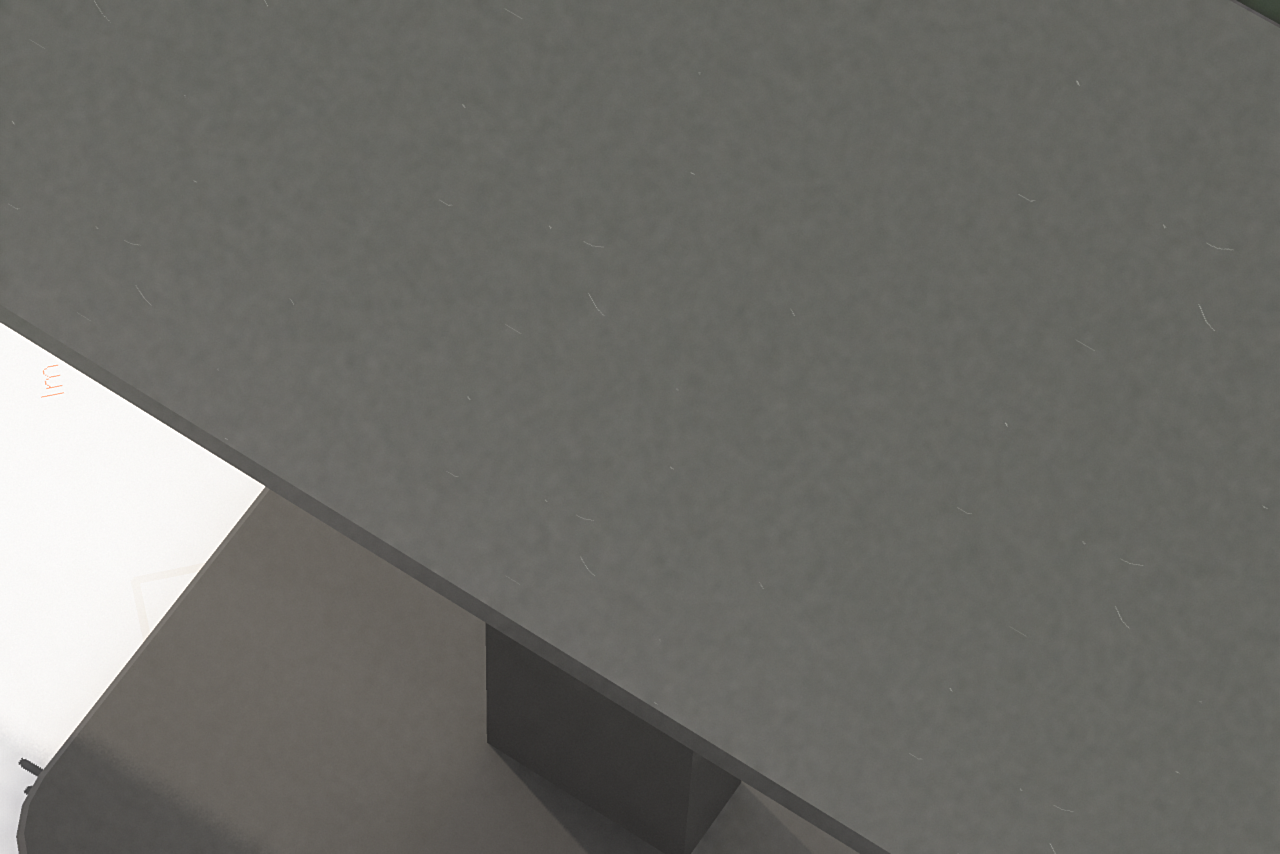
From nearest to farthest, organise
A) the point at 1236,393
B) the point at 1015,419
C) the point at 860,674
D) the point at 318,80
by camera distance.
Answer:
the point at 1236,393, the point at 1015,419, the point at 318,80, the point at 860,674

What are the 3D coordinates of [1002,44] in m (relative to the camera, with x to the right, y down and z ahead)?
(0.054, -0.057, 0.691)

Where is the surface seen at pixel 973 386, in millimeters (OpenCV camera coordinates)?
(56, -7, 783)

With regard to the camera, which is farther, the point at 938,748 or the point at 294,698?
the point at 294,698

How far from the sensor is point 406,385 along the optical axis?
0.924 metres

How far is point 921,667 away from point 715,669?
7.2 cm

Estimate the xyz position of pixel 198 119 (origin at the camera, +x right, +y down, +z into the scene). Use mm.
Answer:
(-84, -58, 883)

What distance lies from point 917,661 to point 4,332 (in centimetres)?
34.4

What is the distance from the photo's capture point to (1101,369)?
0.752 metres

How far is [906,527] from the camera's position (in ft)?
2.759

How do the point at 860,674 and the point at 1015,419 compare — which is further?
the point at 860,674

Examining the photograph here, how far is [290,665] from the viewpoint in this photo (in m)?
1.098

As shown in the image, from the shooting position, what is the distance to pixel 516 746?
3.546 feet

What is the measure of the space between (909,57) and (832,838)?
402 millimetres

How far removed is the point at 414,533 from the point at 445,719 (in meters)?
0.118

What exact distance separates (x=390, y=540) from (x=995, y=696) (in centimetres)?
17.2

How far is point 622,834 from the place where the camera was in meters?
1.081

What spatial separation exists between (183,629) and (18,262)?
0.450 ft

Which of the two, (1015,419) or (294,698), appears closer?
(1015,419)

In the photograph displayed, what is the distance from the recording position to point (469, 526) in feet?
3.160

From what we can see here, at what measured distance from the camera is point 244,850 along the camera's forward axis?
1.077 meters

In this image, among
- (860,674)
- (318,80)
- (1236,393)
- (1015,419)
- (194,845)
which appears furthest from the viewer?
(194,845)

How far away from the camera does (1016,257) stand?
0.739 m
